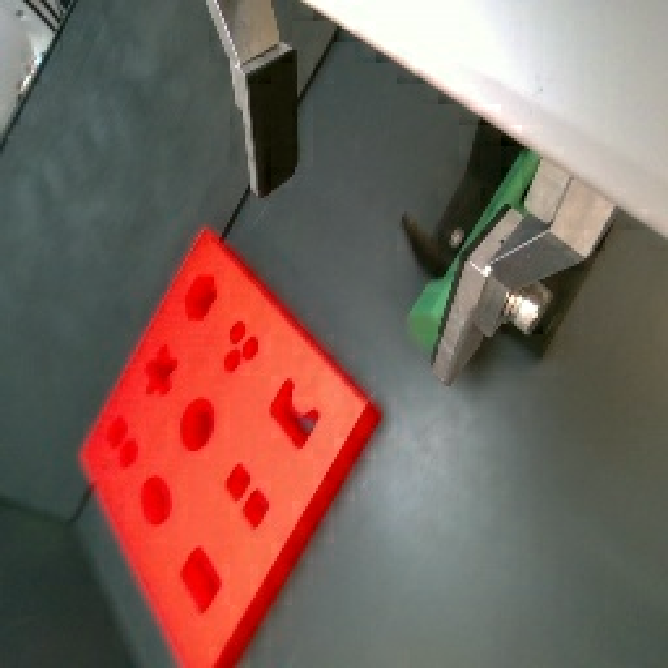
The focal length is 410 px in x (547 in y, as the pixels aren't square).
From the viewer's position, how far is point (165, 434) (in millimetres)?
396

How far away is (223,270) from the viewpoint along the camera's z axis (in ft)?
1.33

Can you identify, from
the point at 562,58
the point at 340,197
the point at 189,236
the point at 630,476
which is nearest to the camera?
the point at 562,58

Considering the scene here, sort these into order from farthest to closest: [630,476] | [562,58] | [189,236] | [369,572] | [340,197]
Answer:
[189,236]
[340,197]
[369,572]
[630,476]
[562,58]

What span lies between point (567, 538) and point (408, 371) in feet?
0.50

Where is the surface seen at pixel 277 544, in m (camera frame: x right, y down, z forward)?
(-0.039, 0.126, 0.331)

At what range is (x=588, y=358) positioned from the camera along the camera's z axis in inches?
12.28

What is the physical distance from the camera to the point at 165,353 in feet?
1.39

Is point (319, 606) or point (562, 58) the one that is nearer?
point (562, 58)

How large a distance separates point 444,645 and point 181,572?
227mm

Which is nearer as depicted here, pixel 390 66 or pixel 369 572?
pixel 369 572

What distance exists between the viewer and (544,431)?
31.5 cm

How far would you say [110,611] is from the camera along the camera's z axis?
439 mm

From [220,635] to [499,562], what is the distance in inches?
9.00

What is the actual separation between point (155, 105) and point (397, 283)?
0.29m

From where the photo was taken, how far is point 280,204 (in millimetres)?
454

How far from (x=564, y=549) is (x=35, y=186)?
536 mm

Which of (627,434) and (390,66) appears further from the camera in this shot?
(390,66)

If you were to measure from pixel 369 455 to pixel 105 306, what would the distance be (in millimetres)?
314

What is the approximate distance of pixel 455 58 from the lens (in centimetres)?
7.3

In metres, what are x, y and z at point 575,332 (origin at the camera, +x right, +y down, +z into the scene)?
(0.196, -0.002, 0.319)

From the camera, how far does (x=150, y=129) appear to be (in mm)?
428

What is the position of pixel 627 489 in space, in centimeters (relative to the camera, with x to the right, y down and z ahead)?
(21.4, 8.1, 28.8)
